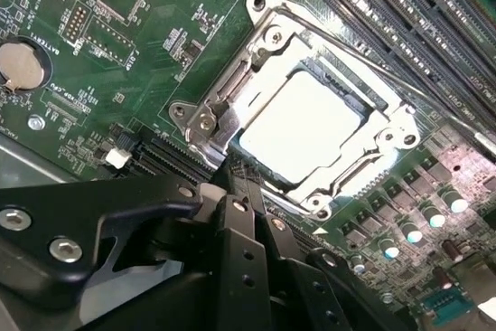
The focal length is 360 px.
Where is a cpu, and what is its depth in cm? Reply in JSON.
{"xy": [308, 120], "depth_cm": 15.7}
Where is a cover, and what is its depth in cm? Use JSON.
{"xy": [262, 57], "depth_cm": 14.6}
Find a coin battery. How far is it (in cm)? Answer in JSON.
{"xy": [19, 65], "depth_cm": 15.1}
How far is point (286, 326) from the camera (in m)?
0.083
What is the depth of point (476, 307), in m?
0.213
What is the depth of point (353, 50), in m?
0.146
